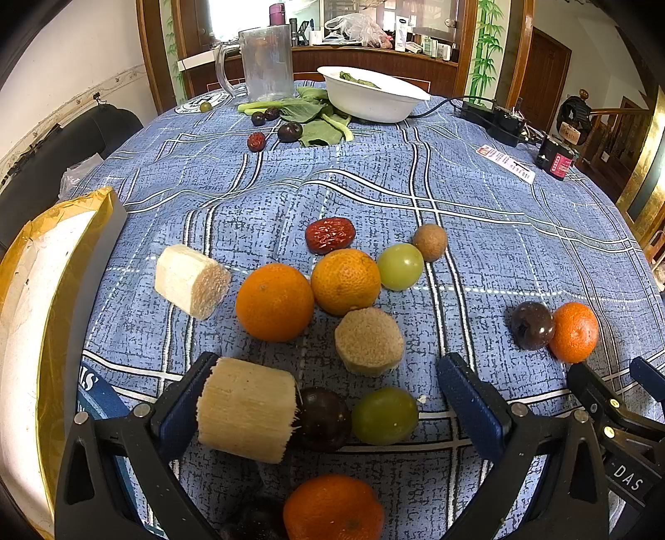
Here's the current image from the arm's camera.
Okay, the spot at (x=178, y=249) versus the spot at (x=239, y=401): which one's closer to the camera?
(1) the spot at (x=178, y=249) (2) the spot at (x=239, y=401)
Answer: (2)
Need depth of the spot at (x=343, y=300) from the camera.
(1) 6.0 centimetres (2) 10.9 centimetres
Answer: (2)
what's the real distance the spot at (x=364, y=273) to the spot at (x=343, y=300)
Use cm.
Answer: 1.4 centimetres
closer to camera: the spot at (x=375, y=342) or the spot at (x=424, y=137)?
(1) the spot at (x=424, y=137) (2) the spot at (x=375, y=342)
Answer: (2)
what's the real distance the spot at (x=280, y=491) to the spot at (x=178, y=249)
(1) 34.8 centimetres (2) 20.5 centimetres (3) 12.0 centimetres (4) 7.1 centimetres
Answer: (3)
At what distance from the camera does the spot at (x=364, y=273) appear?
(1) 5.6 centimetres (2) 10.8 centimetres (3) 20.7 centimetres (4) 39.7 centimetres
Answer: (2)
